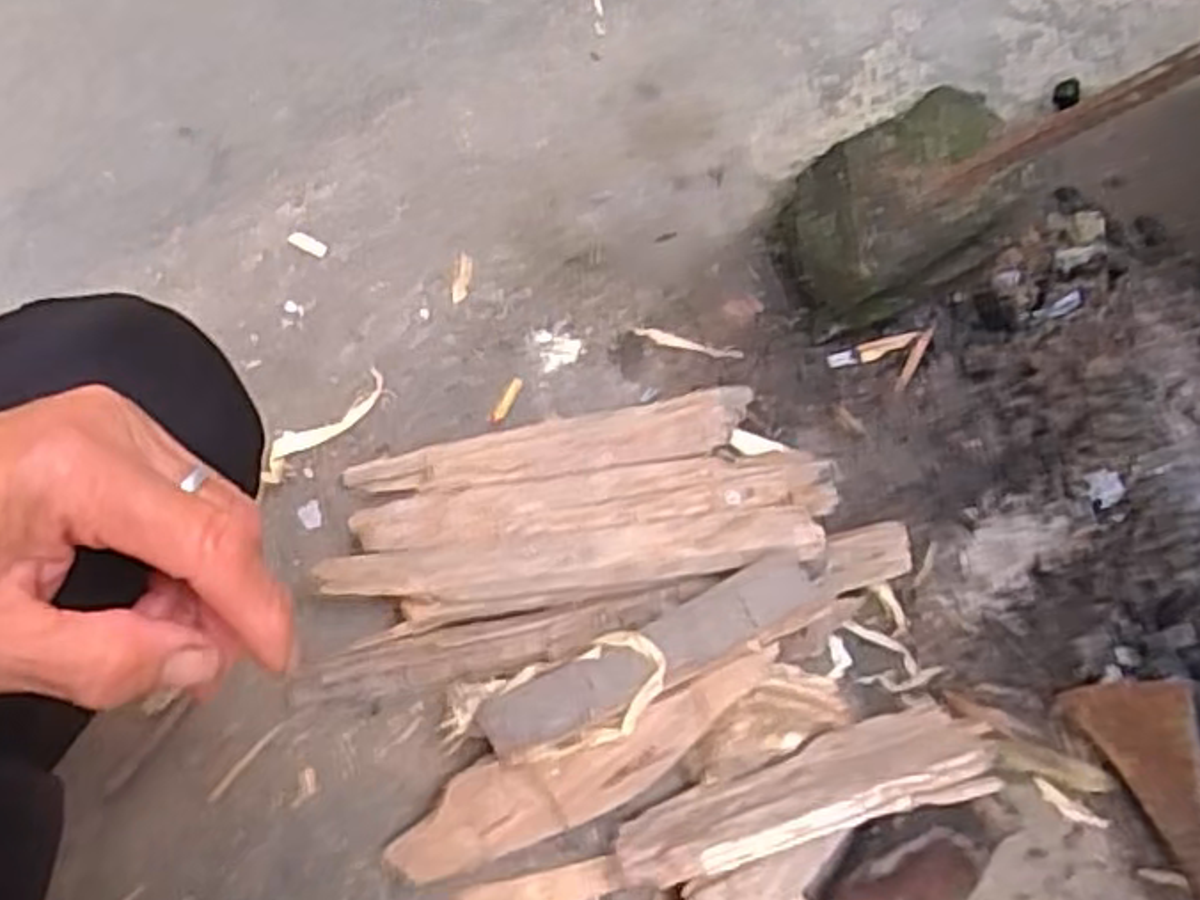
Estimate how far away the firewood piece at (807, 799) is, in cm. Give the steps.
Edges: (613, 855), (991, 740)
Actual span ≈ 20.5 cm
Span in the image = sqrt((991 - 613)^2 + (855 - 740)^2) = 395 px
Focal length ≈ 1100 px
Depth = focal length * actual span / span in the image = 1100 * 20.5 / 395 = 57.1 cm
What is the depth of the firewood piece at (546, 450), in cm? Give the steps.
Edges: (348, 489), (746, 412)
Actual span ≈ 24.8 cm
Span in the image = sqrt((746 - 348)^2 + (489 - 412)^2) = 405 px
Depth = focal length * actual span / span in the image = 1100 * 24.8 / 405 = 67.4 cm
